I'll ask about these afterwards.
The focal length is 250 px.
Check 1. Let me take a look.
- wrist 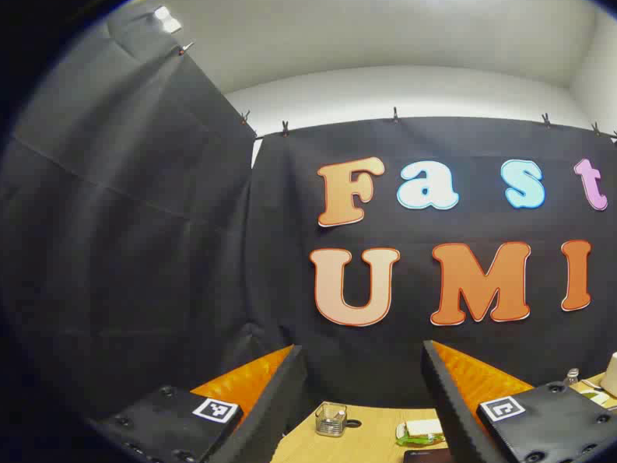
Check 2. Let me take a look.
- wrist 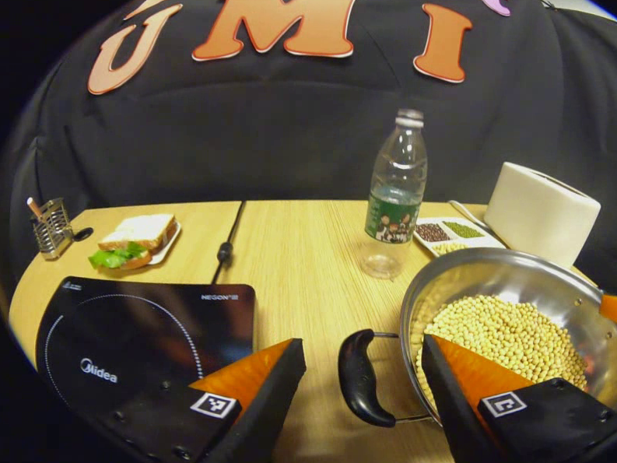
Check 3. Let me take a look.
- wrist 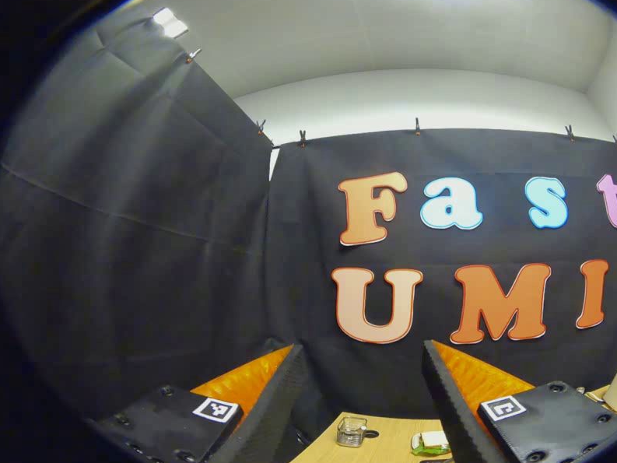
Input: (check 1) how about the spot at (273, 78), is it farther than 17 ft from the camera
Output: no
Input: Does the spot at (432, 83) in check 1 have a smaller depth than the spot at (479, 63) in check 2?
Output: no
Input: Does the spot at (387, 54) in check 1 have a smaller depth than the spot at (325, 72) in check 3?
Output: yes
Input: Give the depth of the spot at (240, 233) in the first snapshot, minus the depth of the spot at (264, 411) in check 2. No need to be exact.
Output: 3 ft
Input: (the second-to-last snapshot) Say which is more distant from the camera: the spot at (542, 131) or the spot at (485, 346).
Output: the spot at (542, 131)
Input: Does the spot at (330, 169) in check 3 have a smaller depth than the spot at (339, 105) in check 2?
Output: no
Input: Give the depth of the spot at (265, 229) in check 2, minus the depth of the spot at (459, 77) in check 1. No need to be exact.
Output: -5 ft
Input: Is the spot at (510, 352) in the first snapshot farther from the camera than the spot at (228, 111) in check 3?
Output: no
